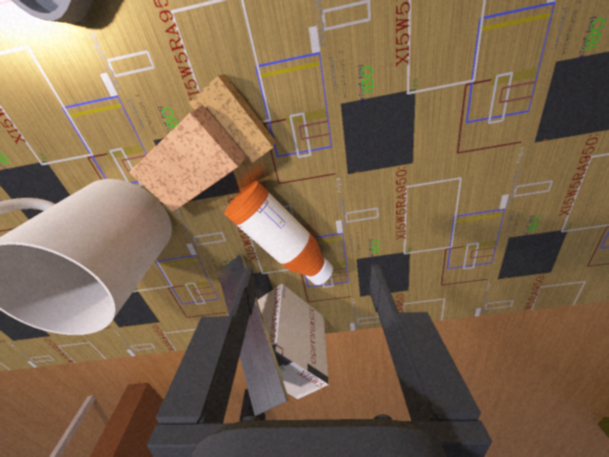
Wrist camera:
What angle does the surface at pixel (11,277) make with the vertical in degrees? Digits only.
0
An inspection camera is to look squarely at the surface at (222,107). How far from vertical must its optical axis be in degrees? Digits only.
0
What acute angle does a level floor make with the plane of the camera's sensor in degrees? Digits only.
32
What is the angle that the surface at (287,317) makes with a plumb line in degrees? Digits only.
0
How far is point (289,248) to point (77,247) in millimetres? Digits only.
168
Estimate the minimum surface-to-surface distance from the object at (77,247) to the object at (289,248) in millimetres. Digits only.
74
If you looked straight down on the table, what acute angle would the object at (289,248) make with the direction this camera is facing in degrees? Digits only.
40
